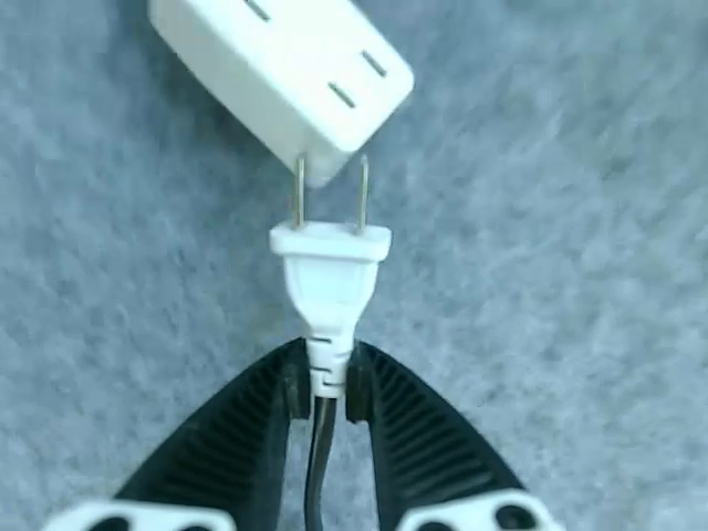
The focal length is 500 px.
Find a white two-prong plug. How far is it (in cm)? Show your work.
Location: (330, 259)
Edges: (284, 259), (374, 288)
Size in pixels = √((374 − 284)² + (288 − 259)²) = 95 px
Physical size ≈ 2.1 cm
Depth = focal length × physical size ÷ size in pixels = 500 × 2.1 ÷ 95 = 11.1 cm
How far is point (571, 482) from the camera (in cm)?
15.1
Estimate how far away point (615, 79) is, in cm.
12.2
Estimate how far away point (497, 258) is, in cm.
13.3
